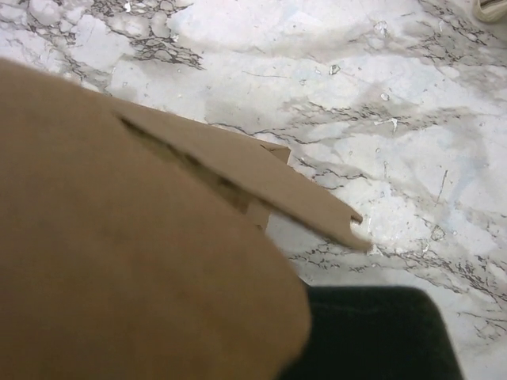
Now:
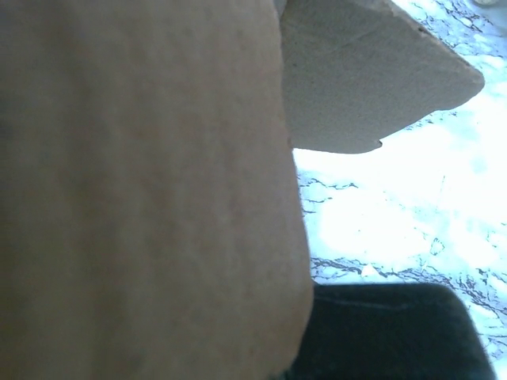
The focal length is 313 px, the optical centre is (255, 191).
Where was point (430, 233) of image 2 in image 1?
[431, 221]
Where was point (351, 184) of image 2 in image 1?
[360, 175]
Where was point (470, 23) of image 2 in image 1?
[475, 38]
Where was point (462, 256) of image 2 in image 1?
[461, 243]
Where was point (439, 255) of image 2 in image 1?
[439, 241]
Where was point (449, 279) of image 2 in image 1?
[449, 263]
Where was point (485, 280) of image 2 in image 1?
[484, 267]
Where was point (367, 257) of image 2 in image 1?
[373, 238]
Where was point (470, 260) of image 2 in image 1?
[469, 247]
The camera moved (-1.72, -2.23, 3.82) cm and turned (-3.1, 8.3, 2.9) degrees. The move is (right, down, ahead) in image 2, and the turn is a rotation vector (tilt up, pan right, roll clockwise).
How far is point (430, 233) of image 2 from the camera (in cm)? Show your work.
In image 1: (431, 221)
Lens distortion: small
Without the rotation = (431, 221) rotated by (3.1, -8.3, -2.9) degrees = (376, 195)
Disparity in x = 376 − 430 = -54 px
Pixels from centre = 376 − 255 = 121 px
Depth = (focal length × move right − pixels from centre × move ahead) ÷ disparity = (313 × (-1.72) − 121 × 3.82) ÷ (-54) = (-538.36 − 462.22) ÷ (-54) = -1000.58 ÷ (-54) = 18.5 cm
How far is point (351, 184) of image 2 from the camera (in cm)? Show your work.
In image 1: (360, 175)
Lens distortion: small
Without the rotation = (360, 175) rotated by (3.1, -8.3, -2.9) degrees = (311, 155)
Disparity in x = 311 − 351 = -40 px
Pixels from centre = 311 − 255 = 56 px
Depth = (focal length × move right − pixels from centre × move ahead) ÷ disparity = (313 × (-1.72) − 56 × 3.82) ÷ (-40) = (-538.36 − 213.92) ÷ (-40) = -752.28 ÷ (-40) = 18.8 cm
